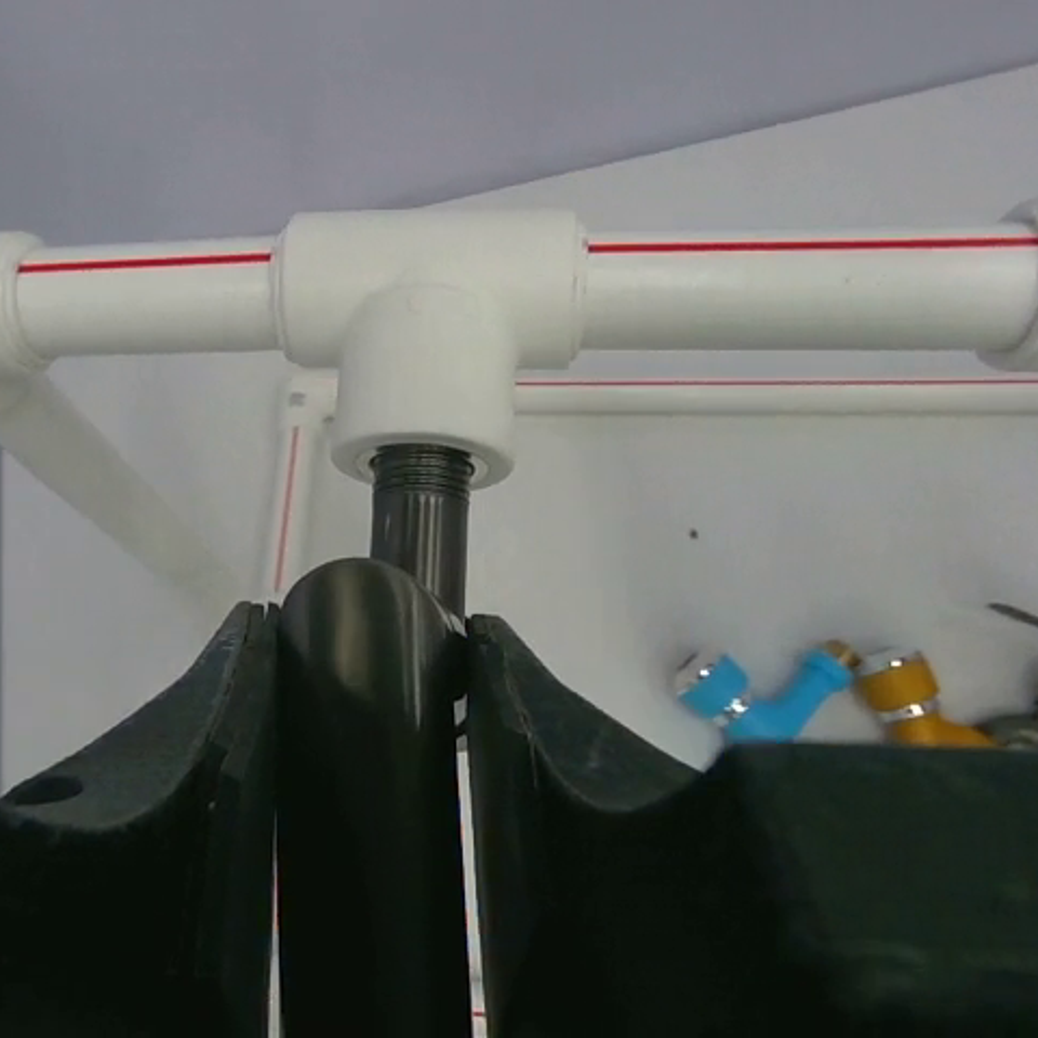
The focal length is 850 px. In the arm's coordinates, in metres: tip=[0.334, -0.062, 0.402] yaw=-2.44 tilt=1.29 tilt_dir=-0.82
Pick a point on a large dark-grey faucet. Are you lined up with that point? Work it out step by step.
Large dark-grey faucet: pixel (366, 734)
Going straight down, the gripper lands at: (379, 627)
Error right in the image ≈ 0.002 m
Error up in the image ≈ -0.021 m
Image right, in the arm's axes = (cos(yaw), sin(yaw)) = (cos(-2.44), sin(-2.44)) = (-0.764, -0.645)
Image up, in the arm's axes = (-sin(yaw), cos(yaw)) = (0.645, -0.764)
Move = error right · image right + error up · image up = 0.002 · (-0.764, -0.645) + (-0.021) · (0.645, -0.764) = (-0.015, 0.015) m
Target = tip + move = (0.334, -0.062) + (-0.015, 0.015) = (0.319, -0.047) m
Distance to move = √((-0.015)² + 0.015²) = 0.021 m
Lined up (within 0.02 m)? 0.021 ≥ 0.02, so no
